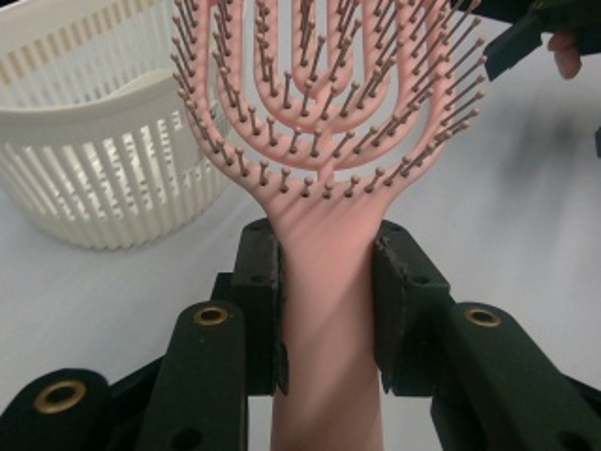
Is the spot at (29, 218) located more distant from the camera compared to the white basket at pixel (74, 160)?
Yes.

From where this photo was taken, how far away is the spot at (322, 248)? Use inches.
Maybe 3.5in.

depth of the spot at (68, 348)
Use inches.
The camera is 7.7in from the spot at (68, 348).

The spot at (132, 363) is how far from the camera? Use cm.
Looks like 19.5cm.

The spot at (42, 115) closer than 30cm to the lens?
Yes.

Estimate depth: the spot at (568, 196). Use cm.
Approximately 29.1cm.

